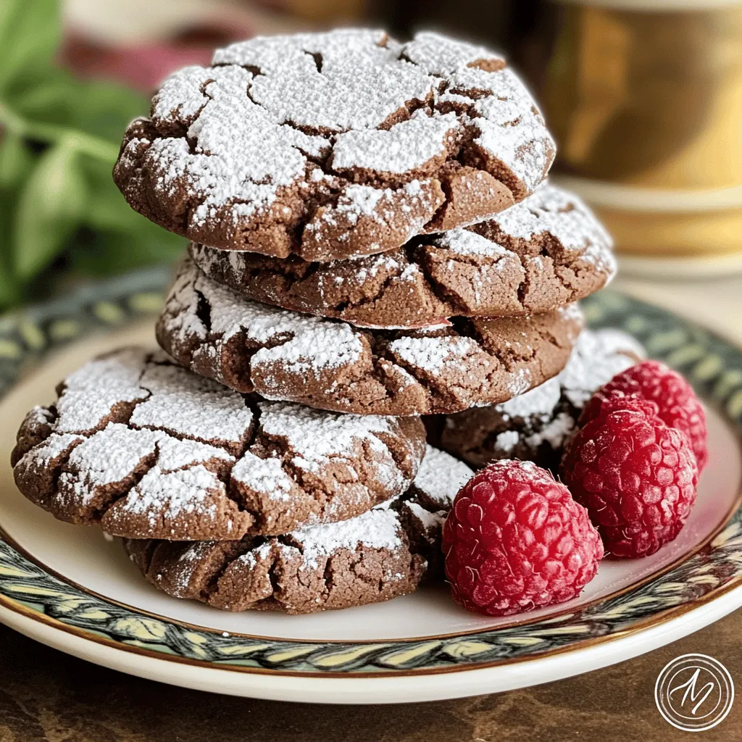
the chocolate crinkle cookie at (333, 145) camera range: 218 mm
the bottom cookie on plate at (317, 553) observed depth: 220 mm
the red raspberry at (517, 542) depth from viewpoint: 214 mm
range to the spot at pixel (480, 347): 226 mm
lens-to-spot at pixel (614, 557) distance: 230 mm
